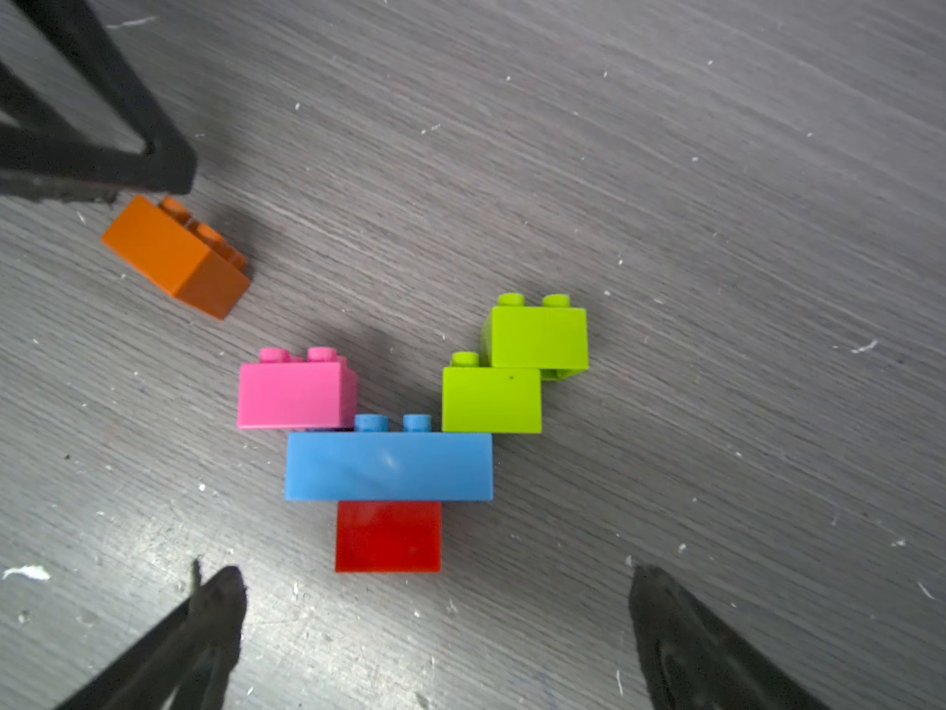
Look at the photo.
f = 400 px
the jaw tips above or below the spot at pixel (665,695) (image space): above
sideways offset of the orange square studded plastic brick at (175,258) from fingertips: left by 4 in
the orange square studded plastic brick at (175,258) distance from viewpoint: 5 in
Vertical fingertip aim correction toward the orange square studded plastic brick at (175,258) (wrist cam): up
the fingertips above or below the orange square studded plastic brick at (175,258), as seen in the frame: below
